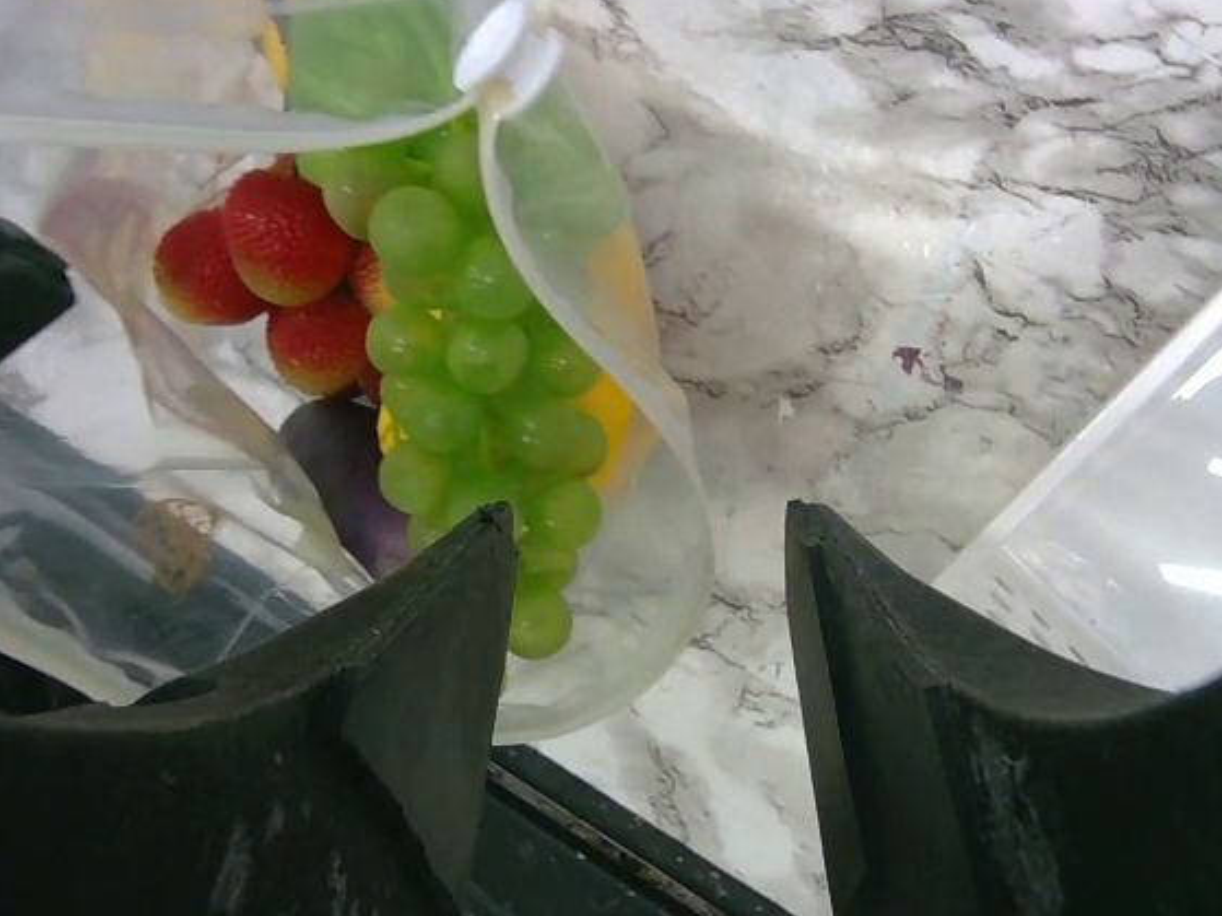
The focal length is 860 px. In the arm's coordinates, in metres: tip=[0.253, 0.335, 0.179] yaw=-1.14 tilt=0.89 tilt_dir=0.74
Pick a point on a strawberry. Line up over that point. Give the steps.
Strawberry: at (289, 250)
Going straight down, the gripper lands at: (838, 453)
Gap right in the picture ≈ -0.138 m
Gap up in the picture ≈ 0.067 m
Picture right, in the arm's axes = (cos(yaw), sin(yaw)) = (cos(-1.14), sin(-1.14)) = (0.418, -0.909)
Picture up, in the arm's axes = (-sin(yaw), cos(yaw)) = (0.909, 0.418)
Move = gap right × picture right + gap up × picture up = -0.138 × (0.418, -0.909) + 0.067 × (0.909, 0.418) = (0.003, 0.153) m
Target = tip + move = (0.253, 0.335) + (0.003, 0.153) = (0.256, 0.488) m
Length of the move = √(0.003² + 0.153²) = 0.153 m
Lined up to begin with (within 0.02 m)? 0.153 ≥ 0.02, so no
